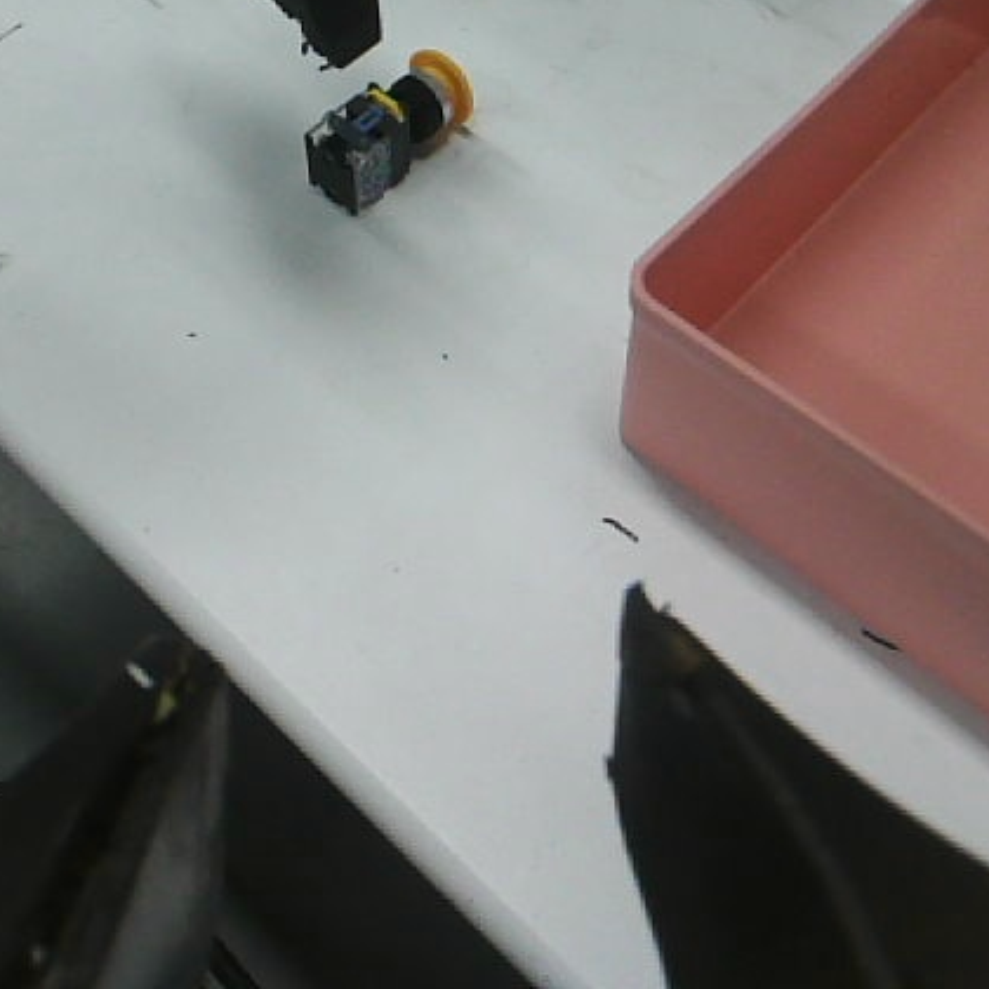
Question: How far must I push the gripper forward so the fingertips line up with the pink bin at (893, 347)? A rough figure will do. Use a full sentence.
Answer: The fingertips would come level with the pink bin at (893, 347) after a forward move of 35 centimeters.

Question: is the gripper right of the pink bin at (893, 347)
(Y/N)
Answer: N

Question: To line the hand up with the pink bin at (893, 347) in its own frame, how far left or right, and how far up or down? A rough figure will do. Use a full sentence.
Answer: The sideways and vertical offset from the gripper's axis to the pink bin at (893, 347) is 20 centimeters right and 8 centimeters down.

